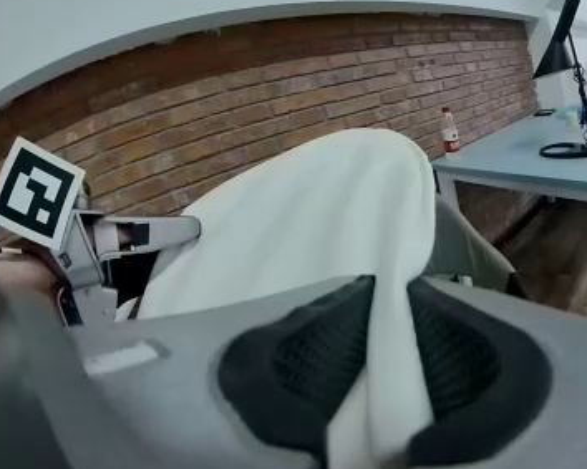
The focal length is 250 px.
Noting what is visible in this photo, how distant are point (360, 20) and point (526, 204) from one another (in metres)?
1.627

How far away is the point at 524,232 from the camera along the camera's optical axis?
122.3cm

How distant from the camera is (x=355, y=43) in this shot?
0.724 meters

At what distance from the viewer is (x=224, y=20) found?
0.575 meters

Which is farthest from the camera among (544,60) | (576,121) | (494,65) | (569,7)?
(494,65)

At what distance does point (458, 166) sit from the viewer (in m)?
0.786

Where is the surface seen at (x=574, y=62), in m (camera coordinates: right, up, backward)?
(0.781, 0.448, -0.292)

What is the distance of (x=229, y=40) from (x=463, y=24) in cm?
113.4

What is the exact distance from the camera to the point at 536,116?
915mm

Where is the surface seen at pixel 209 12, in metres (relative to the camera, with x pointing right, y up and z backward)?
(-0.274, 0.550, -0.521)

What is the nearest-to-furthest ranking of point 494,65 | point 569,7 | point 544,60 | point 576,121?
point 569,7 < point 544,60 < point 576,121 < point 494,65

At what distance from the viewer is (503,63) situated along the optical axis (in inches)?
33.86

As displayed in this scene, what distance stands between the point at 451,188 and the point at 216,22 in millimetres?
1113

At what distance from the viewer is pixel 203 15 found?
0.526 meters

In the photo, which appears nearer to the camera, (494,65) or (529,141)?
(529,141)

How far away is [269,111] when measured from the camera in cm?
76.6

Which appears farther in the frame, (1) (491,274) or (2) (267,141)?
(2) (267,141)

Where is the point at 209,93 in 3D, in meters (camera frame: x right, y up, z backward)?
(-0.283, 0.407, -0.715)

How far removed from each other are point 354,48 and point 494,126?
948 millimetres

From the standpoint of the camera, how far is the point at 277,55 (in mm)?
705

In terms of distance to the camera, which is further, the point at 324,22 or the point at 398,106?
the point at 398,106

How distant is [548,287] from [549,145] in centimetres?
77.9

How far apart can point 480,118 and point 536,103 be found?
0.746 m
